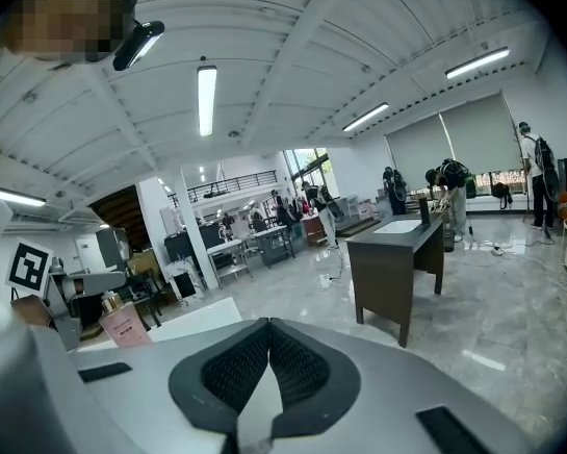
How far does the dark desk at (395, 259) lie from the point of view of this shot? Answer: 0.77 meters
